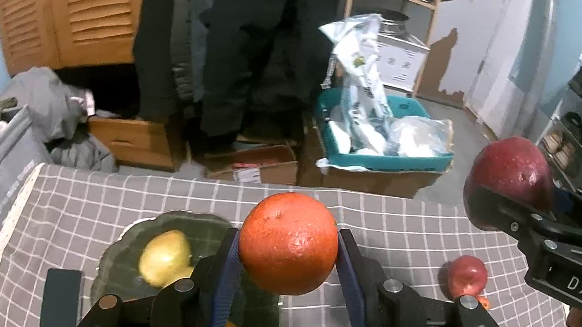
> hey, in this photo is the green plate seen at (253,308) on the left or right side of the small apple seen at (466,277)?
left
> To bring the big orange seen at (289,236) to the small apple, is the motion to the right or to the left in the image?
right
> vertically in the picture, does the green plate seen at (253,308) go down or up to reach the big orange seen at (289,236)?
up
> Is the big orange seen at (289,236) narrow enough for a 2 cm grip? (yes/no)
no
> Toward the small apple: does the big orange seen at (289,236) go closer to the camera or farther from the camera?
farther
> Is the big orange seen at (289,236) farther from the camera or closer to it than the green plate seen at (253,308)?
closer
